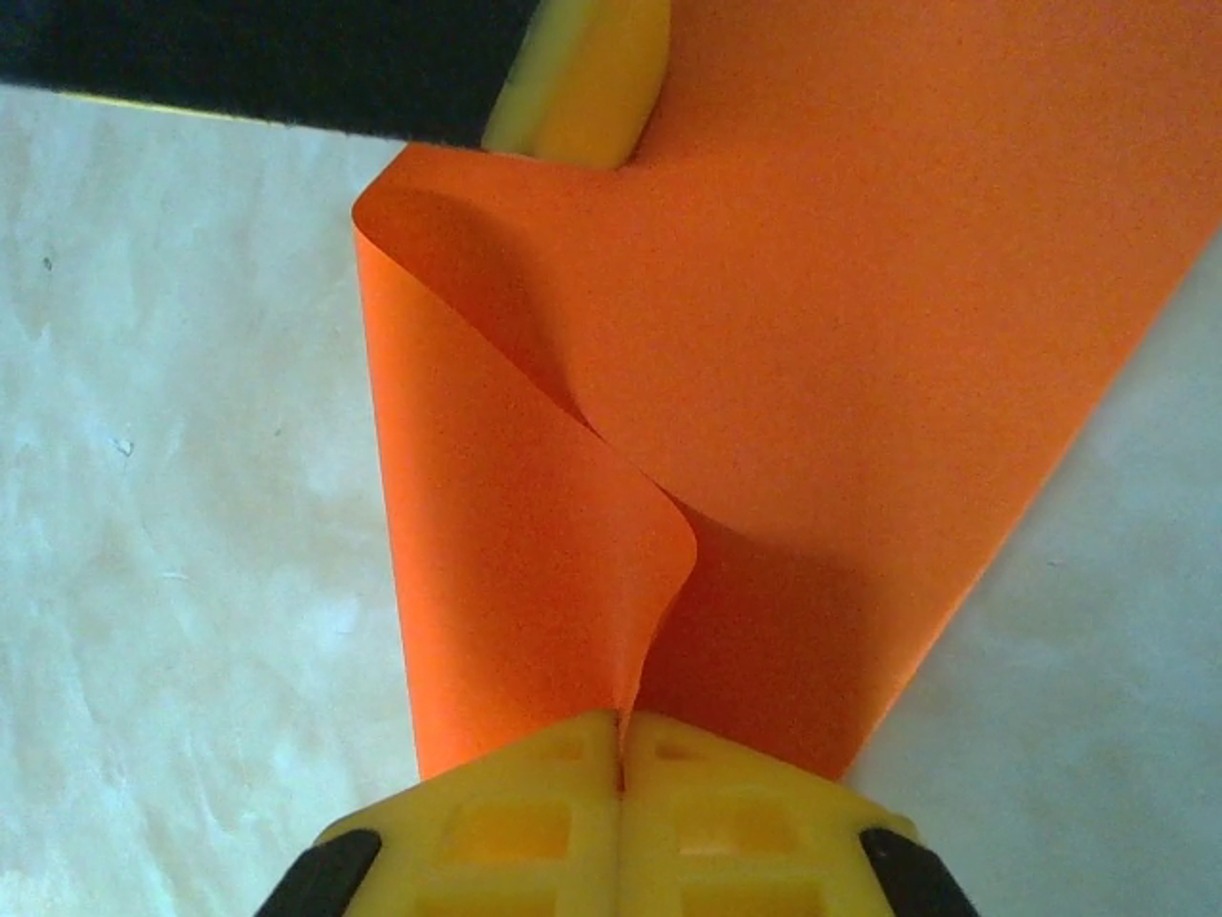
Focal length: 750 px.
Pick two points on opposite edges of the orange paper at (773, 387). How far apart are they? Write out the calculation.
True size ~ 9.6 cm
Edges: (375, 387), (1104, 387)
Size in pixels = 1104 - 375 = 729 px
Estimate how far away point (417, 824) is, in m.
0.065
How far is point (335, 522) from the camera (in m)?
0.124
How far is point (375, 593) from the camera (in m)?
0.119
